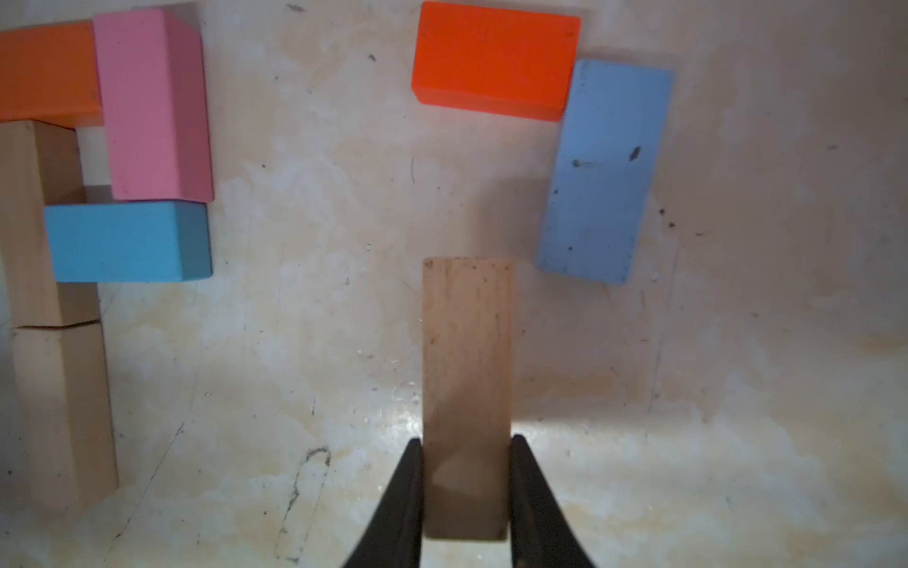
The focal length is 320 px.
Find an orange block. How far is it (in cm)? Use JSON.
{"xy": [493, 62], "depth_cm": 10.2}
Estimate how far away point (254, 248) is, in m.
0.130
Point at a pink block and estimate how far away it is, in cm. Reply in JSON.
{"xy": [146, 46], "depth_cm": 11.1}
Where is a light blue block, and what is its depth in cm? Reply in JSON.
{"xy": [616, 111], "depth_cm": 9.7}
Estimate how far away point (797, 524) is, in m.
0.116
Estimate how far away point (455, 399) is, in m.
0.085
